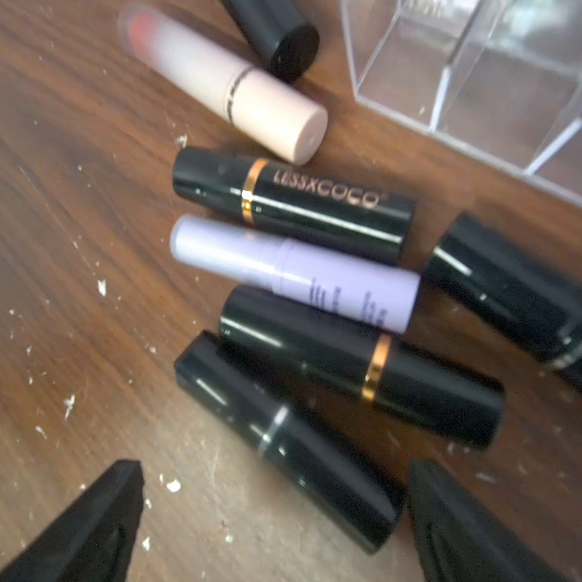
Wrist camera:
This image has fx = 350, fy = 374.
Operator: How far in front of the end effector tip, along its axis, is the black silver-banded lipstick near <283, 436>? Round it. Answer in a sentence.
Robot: Only counting the approach direction, the black silver-banded lipstick near <283, 436> is forward of the fingertip plane by 1 cm.
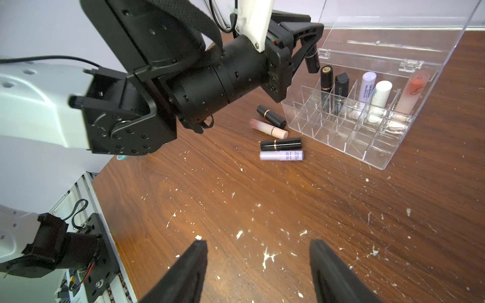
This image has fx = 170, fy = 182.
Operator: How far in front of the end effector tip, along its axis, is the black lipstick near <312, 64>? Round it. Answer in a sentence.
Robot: Only counting the approach direction, the black lipstick near <312, 64> is forward of the fingertip plane by 24 cm.
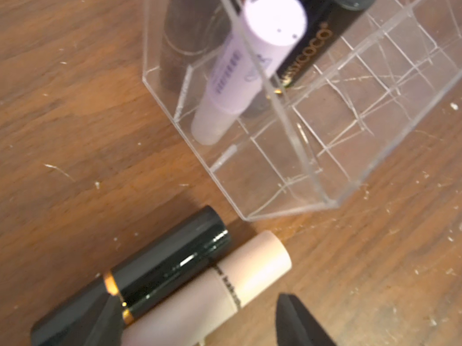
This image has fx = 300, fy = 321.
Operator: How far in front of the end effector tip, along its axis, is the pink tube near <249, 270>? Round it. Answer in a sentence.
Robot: Only counting the approach direction, the pink tube near <249, 270> is forward of the fingertip plane by 2 cm.
